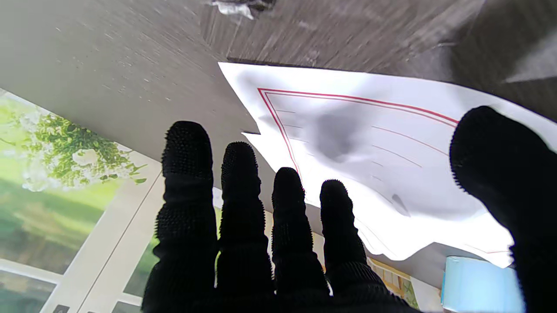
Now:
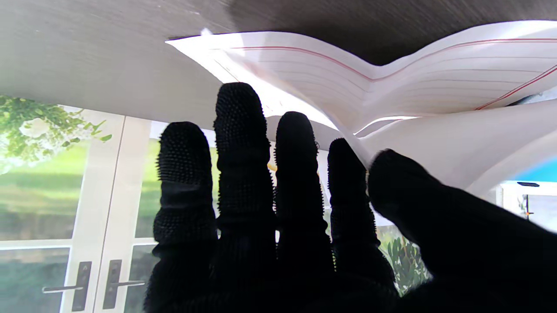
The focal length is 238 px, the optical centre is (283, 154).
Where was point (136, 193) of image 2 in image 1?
[144, 243]
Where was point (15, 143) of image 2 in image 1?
[62, 166]
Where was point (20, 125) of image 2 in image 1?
[74, 152]
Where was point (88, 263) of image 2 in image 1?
[65, 309]
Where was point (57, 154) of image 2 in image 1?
[92, 184]
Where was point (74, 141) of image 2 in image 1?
[111, 177]
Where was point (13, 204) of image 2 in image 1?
[29, 222]
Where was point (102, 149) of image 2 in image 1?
[131, 190]
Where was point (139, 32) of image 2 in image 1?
[230, 123]
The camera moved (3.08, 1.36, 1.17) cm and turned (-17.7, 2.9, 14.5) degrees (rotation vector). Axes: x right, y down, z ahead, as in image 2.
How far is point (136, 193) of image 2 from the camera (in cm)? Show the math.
In image 1: (144, 243)
Lens distortion: small
Without the rotation = (144, 243) rotated by (17.7, -2.9, -14.5) degrees = (157, 199)
Disparity in x = 157 - 136 = 21 px
Pixels from centre = 157 - 283 = -126 px
Depth = (focal length * move right - pixels from centre * move ahead) / disparity = (238 * 3.08 - (-126) * 1.17) / 21 = (733.04 - (-147.42)) / 21 = 880.46 / 21 = 41.9 cm
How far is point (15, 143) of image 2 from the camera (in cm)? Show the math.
In image 1: (62, 166)
Lens distortion: too large to triangulate
Depth ≈ 35.6 cm
